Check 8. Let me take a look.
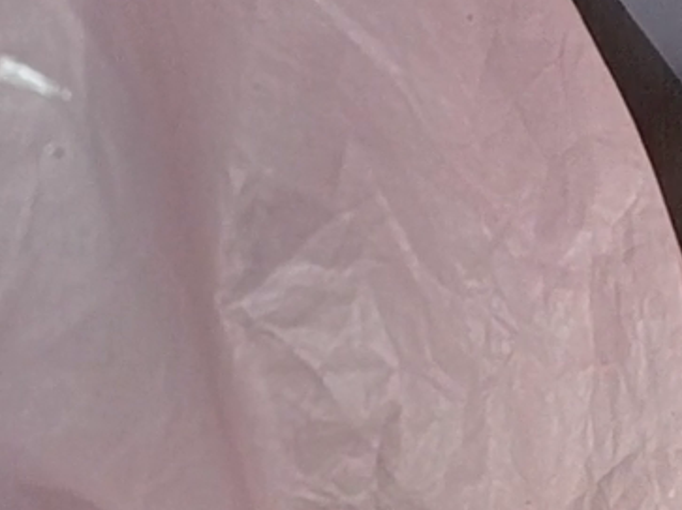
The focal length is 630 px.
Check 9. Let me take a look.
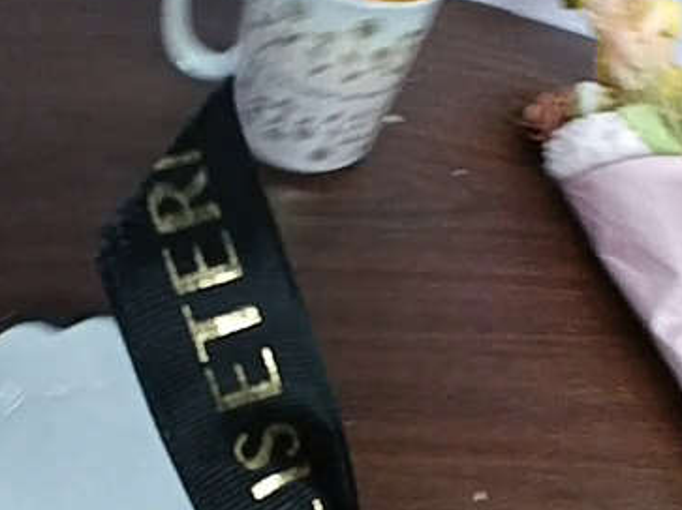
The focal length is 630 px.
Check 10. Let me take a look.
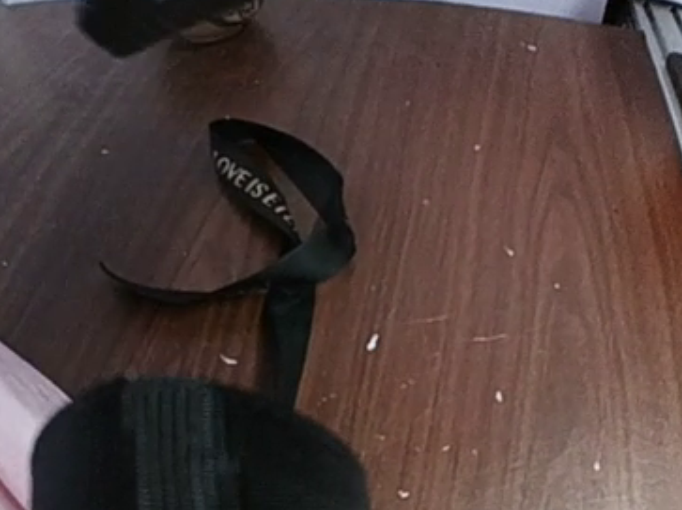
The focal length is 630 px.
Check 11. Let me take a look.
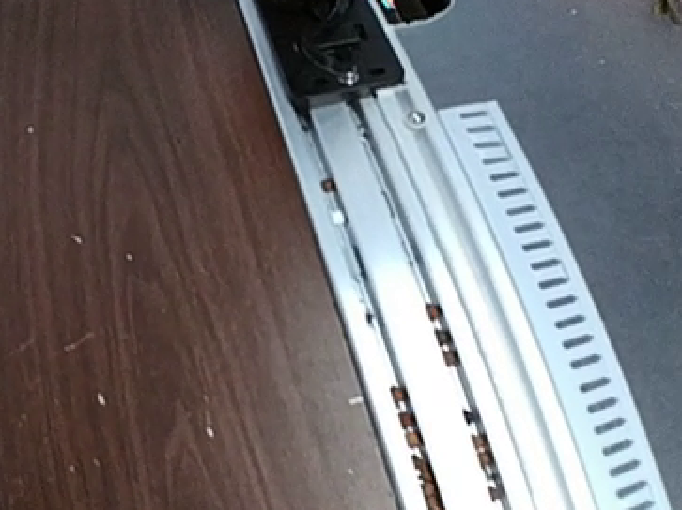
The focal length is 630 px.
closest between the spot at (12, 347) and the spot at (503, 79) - the spot at (12, 347)
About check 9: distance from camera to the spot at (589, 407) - 31.9 centimetres
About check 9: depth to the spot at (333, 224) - 33.8 centimetres
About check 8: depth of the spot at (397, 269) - 12.2 centimetres
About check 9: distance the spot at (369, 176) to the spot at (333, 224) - 4.4 centimetres
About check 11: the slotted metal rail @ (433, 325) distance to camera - 30.3 centimetres
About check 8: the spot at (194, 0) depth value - 12.4 centimetres
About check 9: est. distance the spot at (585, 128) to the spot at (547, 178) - 6.3 centimetres
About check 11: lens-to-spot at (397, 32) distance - 38.4 centimetres
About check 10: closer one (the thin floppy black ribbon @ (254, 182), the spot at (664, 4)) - the thin floppy black ribbon @ (254, 182)
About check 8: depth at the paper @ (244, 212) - 11.4 centimetres
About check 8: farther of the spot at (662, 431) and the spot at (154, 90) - the spot at (662, 431)
